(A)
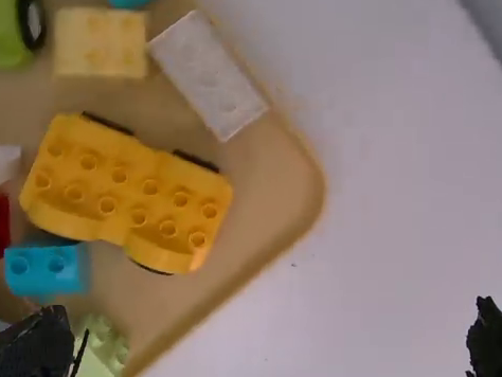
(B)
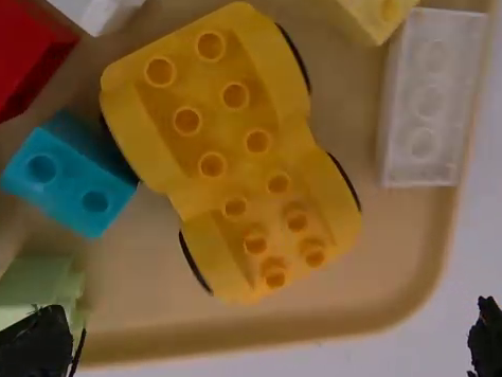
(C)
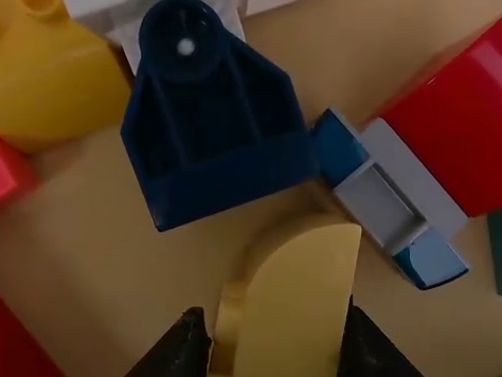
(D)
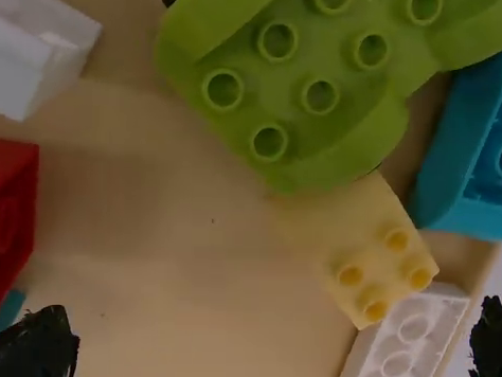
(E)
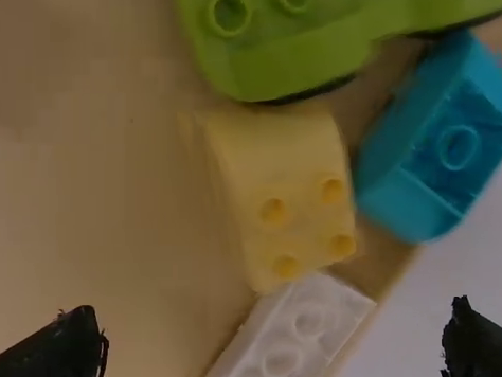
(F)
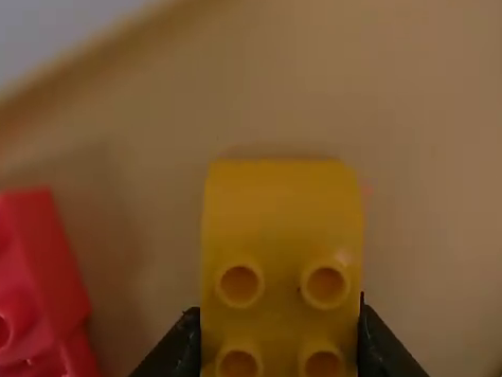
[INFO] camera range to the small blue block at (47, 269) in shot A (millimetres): 199
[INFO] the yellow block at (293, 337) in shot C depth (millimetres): 79
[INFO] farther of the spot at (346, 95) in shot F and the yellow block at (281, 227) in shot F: spot at (346, 95) in shot F
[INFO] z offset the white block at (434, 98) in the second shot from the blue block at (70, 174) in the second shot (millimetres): 33
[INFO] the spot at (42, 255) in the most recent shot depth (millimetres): 90
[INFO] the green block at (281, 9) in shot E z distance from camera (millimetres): 89
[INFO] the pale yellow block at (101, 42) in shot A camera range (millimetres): 206
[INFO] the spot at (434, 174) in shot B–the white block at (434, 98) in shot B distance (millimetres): 30
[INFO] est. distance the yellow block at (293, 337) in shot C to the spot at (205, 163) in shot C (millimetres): 37
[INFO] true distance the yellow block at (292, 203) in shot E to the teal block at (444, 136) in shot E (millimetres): 47
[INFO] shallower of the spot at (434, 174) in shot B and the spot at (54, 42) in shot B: spot at (54, 42) in shot B
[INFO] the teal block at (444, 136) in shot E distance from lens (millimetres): 112
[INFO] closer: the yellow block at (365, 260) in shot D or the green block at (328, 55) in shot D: green block
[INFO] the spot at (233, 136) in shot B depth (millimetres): 130
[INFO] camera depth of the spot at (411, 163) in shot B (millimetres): 158
